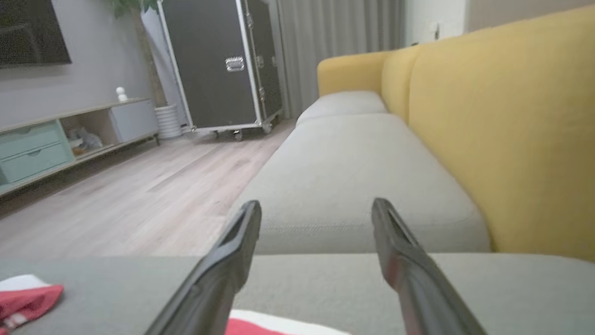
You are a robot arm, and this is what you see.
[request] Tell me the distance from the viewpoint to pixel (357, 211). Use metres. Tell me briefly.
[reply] Pixel (357, 211) lies at roughly 0.54 m from the camera.
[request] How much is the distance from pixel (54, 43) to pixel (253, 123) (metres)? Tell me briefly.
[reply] Measured point to point, pixel (54, 43) and pixel (253, 123) are 1.65 m apart.
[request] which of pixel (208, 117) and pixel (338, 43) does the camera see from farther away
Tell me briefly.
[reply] Comparing how far pixel (208, 117) and pixel (338, 43) are from the camera, the farther is pixel (338, 43).
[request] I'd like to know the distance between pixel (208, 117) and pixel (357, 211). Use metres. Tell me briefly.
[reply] The segment joining pixel (208, 117) and pixel (357, 211) has a length of 2.44 m.
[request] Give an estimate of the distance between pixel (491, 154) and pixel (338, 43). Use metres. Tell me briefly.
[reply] The straight-line distance between pixel (491, 154) and pixel (338, 43) is 3.12 m.
